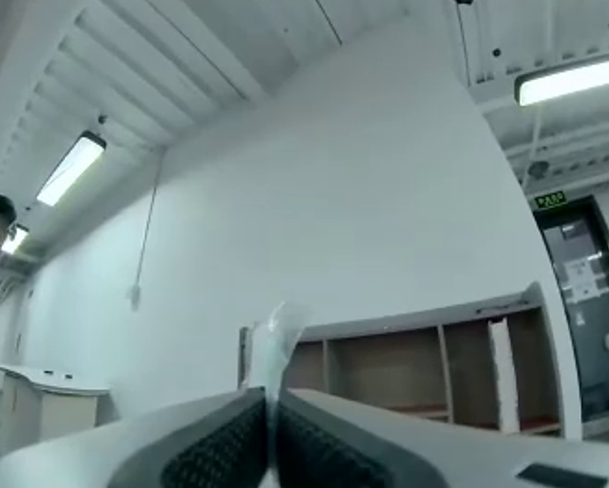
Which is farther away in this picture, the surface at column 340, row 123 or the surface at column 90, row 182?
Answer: the surface at column 90, row 182
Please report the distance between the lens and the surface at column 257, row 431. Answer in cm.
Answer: Roughly 9.3 centimetres from the viewpoint.
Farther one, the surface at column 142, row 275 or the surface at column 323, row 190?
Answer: The surface at column 142, row 275 is more distant.
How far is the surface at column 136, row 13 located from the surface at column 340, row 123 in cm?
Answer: It's about 134.7 centimetres.
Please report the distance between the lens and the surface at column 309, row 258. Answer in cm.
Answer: Roughly 108.0 centimetres from the viewpoint.
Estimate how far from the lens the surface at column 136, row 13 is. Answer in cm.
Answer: Its depth is about 116.1 centimetres.
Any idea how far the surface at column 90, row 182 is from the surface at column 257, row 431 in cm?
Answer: ~323.4 centimetres
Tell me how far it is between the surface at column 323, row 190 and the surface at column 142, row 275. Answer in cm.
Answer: Straight line: 128.8 centimetres.
